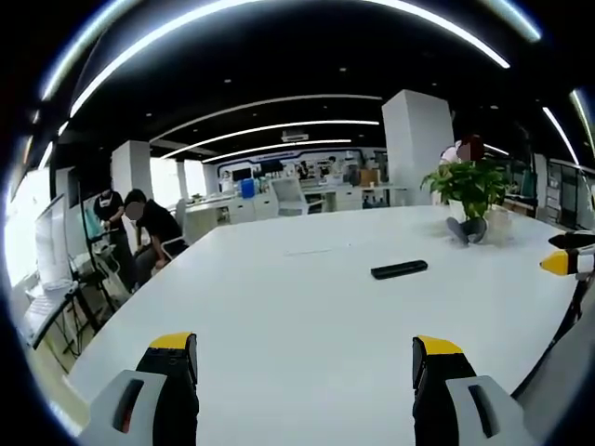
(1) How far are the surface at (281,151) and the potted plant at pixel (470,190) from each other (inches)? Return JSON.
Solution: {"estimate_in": 186.3}
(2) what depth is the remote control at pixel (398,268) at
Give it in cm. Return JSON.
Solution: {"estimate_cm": 42.9}
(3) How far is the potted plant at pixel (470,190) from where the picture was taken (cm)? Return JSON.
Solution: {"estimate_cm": 51.7}
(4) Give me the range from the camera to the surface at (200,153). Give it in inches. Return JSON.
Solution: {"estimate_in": 168.8}
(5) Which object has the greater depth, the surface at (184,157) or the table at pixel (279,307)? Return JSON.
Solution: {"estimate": "surface at (184,157)"}
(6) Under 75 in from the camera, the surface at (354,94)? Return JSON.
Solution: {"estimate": false}
